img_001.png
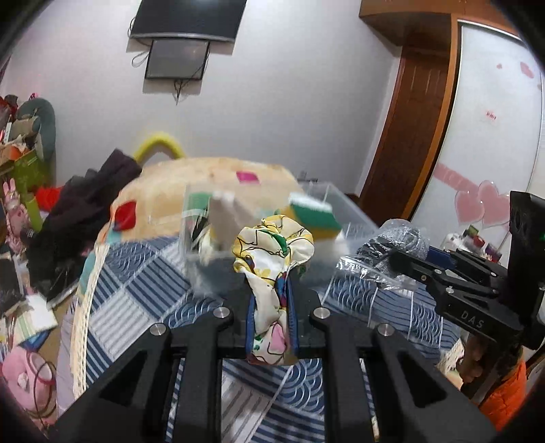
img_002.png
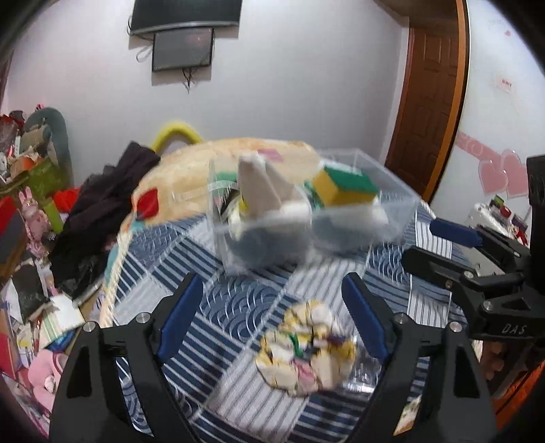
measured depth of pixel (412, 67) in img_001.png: 140cm.
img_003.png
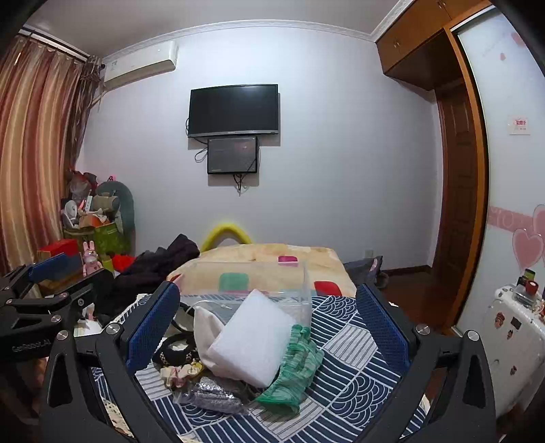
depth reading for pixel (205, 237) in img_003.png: 175cm.
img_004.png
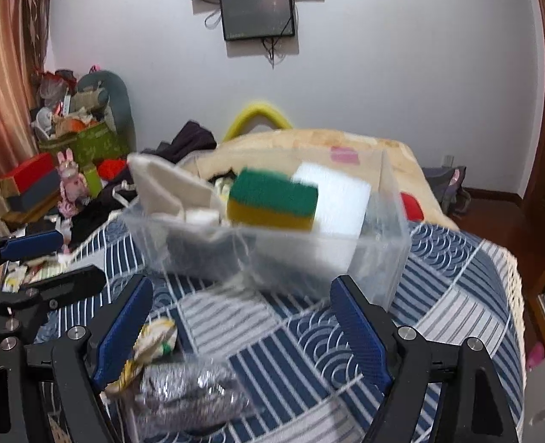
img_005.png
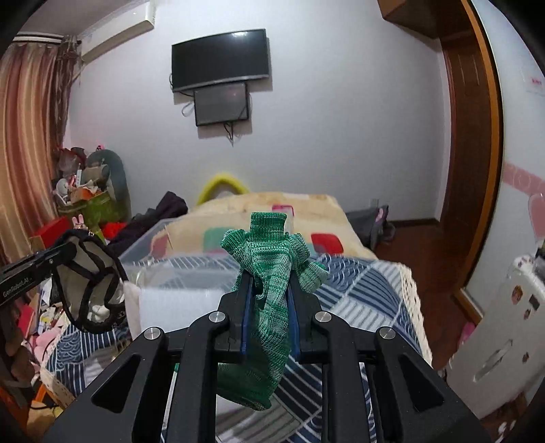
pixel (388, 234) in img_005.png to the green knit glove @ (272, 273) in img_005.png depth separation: 143cm.
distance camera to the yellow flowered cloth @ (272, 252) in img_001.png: 12cm.
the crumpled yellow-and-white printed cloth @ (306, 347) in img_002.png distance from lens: 15cm.
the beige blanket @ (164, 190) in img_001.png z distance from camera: 53cm.
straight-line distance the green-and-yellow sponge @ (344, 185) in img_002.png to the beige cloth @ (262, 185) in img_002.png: 9cm.
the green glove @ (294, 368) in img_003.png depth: 20cm.
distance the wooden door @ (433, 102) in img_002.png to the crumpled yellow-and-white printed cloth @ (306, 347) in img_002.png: 225cm.
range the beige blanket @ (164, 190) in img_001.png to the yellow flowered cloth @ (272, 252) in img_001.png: 52cm.
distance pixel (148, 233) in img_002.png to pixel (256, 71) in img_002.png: 145cm.
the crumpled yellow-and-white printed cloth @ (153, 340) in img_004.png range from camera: 17cm.
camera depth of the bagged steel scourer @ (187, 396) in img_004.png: 14cm.
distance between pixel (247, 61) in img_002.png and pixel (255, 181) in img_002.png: 148cm.
